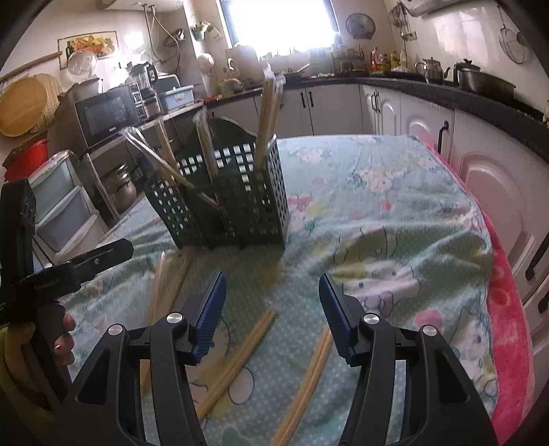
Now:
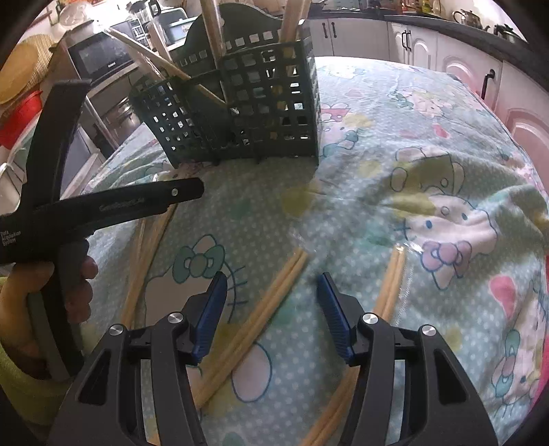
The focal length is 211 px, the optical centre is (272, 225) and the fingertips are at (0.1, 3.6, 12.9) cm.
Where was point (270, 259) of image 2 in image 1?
[251, 315]
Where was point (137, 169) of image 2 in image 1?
[146, 244]
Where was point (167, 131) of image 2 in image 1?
[173, 220]
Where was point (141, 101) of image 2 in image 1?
[153, 195]
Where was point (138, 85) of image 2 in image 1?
[151, 183]
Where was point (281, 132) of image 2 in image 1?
[257, 228]
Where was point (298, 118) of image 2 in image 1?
[268, 219]
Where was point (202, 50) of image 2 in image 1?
[199, 155]
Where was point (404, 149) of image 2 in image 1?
[347, 231]
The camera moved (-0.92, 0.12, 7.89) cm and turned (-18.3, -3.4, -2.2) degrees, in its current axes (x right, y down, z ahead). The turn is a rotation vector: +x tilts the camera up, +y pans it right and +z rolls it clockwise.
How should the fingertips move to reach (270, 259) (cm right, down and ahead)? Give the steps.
Match in image 1: (251, 315)
Lens distortion: too large to triangulate
Estimated depth ≈ 13.5 cm
Right of the camera = (x - centre x) × depth / focal length = (270 - 272) × 13.5 / 211 = -0.1 cm
Down from the camera = (y - centre y) × depth / focal length = (259 - 225) × 13.5 / 211 = 2.2 cm
Offset = (right, down, depth) - fingertips = (-0.1, 2.2, 13.5) - (0.1, 3.6, 12.9) = (-0.2, -1.4, 0.6) cm
Would the fingertips close on that exact spot? maybe
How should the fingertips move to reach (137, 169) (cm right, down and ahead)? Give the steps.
Match in image 1: (146, 244)
Lens distortion: too large to triangulate
Estimated depth ≈ 24.9 cm
Right of the camera ≈ -19.3 cm
Down from the camera ≈ -8.1 cm
Offset = (right, down, depth) - fingertips = (-19.3, -8.1, 24.9) - (0.1, 3.6, 12.9) = (-19.4, -11.7, 12.0) cm
Would the fingertips close on that exact spot? no
